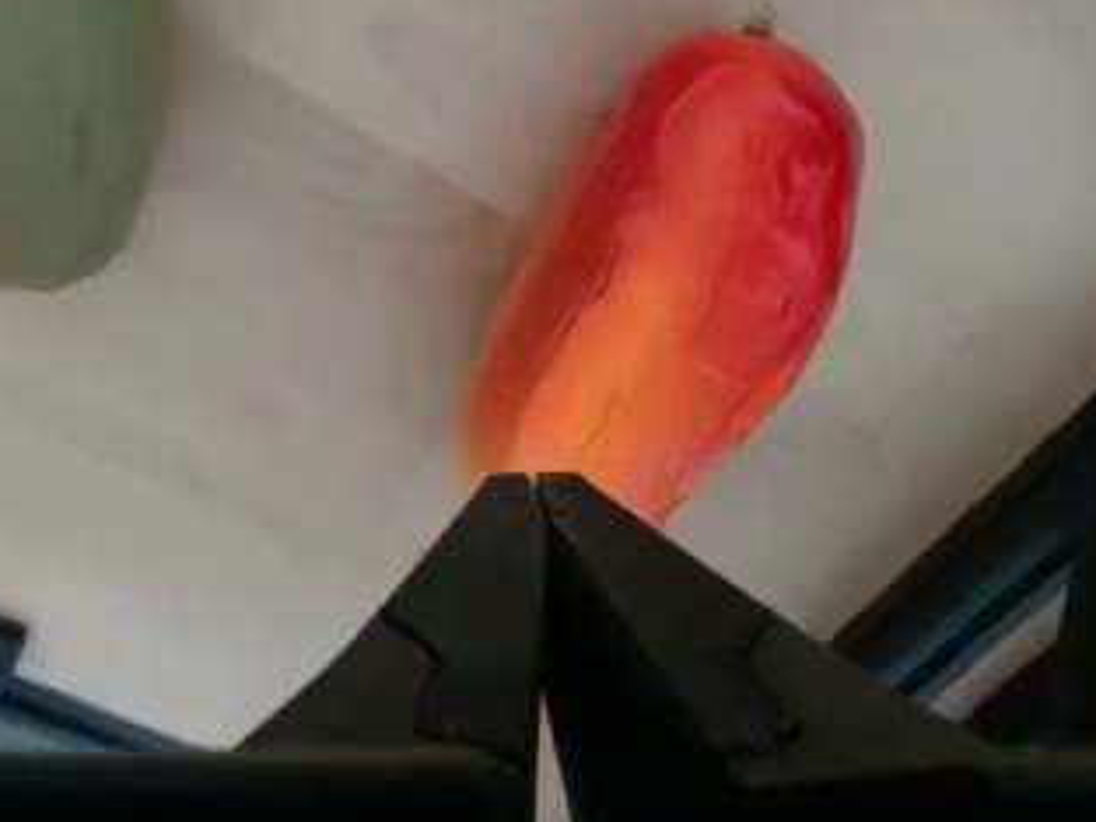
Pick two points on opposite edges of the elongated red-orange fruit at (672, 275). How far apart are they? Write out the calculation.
True span ~ 5.6 cm
Endpoints: (548, 210), (811, 348)
Apparent span = sqrt((811 - 548)**2 + (348 - 210)**2) = 297 px
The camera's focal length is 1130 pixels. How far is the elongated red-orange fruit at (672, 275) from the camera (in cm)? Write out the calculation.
Distance = focal length * true span / apparent span = 1130 * 5.6 / 297 = 21.3 cm
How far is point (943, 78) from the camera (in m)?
0.234
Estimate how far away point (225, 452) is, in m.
0.277
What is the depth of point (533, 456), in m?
0.222
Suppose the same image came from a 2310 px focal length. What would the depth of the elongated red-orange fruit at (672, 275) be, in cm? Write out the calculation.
Distance = focal length * true span / apparent span = 2310 * 5.6 / 297 = 43.6 cm
